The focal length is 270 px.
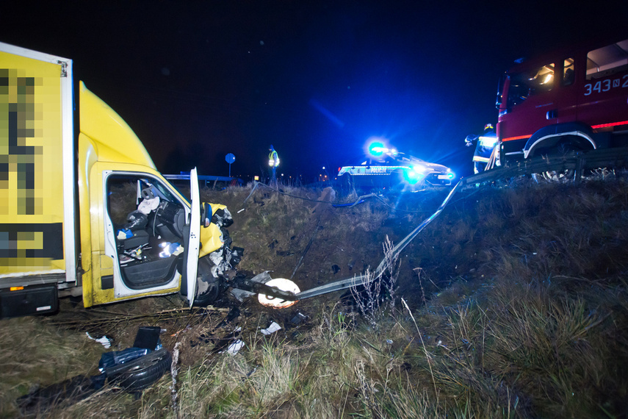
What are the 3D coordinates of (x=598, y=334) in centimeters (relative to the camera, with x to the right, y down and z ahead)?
(216, 94, 204)

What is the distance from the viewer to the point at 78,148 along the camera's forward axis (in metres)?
3.22

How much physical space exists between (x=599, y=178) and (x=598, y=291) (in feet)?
11.0

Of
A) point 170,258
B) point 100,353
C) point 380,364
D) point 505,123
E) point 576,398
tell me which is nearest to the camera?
point 576,398

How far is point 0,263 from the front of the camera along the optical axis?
2.77 m

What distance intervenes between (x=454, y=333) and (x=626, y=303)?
128 centimetres

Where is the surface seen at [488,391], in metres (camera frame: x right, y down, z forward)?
(1.27, 1.32, 1.95)

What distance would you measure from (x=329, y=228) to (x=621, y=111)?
625cm

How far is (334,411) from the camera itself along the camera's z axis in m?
2.08

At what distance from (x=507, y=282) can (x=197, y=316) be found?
424 centimetres

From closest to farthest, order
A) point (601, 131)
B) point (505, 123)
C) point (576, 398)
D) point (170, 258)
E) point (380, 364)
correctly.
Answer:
point (576, 398)
point (380, 364)
point (170, 258)
point (601, 131)
point (505, 123)

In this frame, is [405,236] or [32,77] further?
[405,236]

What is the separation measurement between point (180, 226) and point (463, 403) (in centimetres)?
413

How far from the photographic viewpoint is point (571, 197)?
14.5 feet

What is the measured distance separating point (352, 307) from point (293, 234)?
347 cm

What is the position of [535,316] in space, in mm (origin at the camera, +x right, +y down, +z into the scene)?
(1998, 966, 2432)

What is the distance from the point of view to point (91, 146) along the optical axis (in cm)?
327

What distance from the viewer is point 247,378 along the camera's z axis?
241cm

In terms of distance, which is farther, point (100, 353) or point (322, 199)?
point (322, 199)

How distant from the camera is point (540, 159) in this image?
17.7ft

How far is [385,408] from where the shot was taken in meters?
1.99

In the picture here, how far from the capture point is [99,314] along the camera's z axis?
392cm

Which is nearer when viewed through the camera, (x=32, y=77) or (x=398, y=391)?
(x=398, y=391)
